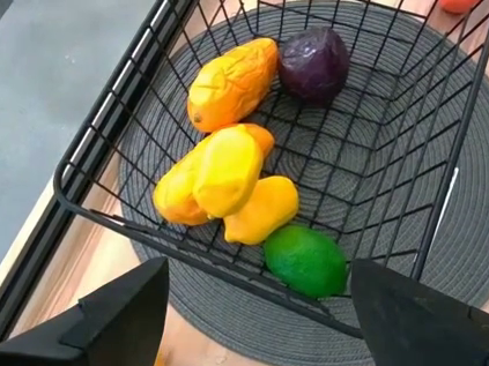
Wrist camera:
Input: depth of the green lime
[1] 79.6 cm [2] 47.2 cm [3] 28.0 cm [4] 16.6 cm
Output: 3
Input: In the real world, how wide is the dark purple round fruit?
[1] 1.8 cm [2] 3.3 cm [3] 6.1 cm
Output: 3
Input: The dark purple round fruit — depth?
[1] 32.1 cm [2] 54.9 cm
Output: 1
